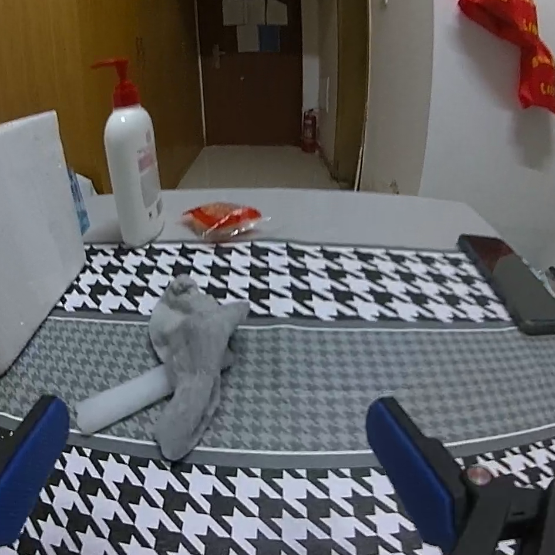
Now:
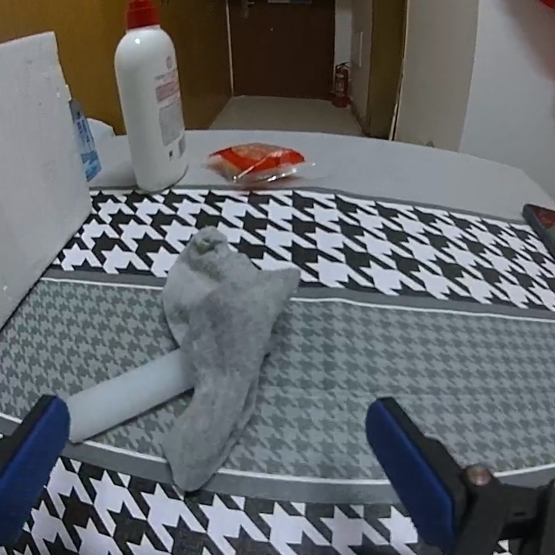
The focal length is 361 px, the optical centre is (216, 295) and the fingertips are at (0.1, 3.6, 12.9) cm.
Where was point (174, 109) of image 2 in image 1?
[153, 176]
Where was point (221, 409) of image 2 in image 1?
[194, 396]
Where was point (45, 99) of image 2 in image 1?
[50, 170]
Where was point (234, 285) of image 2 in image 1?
[200, 314]
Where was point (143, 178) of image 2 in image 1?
[128, 235]
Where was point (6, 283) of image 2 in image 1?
[23, 319]
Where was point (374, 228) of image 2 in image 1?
[318, 268]
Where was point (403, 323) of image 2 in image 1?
[337, 341]
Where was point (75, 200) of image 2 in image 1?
[73, 253]
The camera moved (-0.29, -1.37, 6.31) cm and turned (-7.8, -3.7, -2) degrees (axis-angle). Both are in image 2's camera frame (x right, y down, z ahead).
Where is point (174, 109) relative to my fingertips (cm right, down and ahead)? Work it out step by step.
Match in image 1: (153, 176)
Lens distortion: too large to triangulate
Depth ≈ 28.3 cm
Right of the camera ≈ -3.7 cm
Down from the camera ≈ -16.2 cm
From the fingertips = (right, down, depth) - fingertips = (-3.7, -16.2, 28.3) - (0.1, 3.6, 12.9) = (-3.8, -19.8, 15.4) cm
If I closed now, would that point be between the fingertips? no
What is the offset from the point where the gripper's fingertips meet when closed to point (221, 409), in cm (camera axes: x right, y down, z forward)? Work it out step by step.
Match in image 1: (194, 396)
Lens distortion: small
Without the rotation = (194, 396) rotated by (7.8, 3.7, 2) degrees = (215, 344)
Parallax in y = 344 - 409 = -65 px
Pixels from centre = 344 - 295 = 49 px
Depth = (focal length × move down - pixels from centre × move ahead) / parallax = (361 × (-1.37) - 49 × 6.31) / (-65) = (-494.57 - 309.19) / (-65) = -803.76 / (-65) = 12.4 cm
Right of the camera ≈ 0.2 cm
Down from the camera ≈ 4.1 cm
From the fingertips = (right, down, depth) - fingertips = (0.2, 4.1, 12.4) - (0.1, 3.6, 12.9) = (0.1, 0.5, -0.5) cm
If I closed now, would that point be between the fingertips? yes
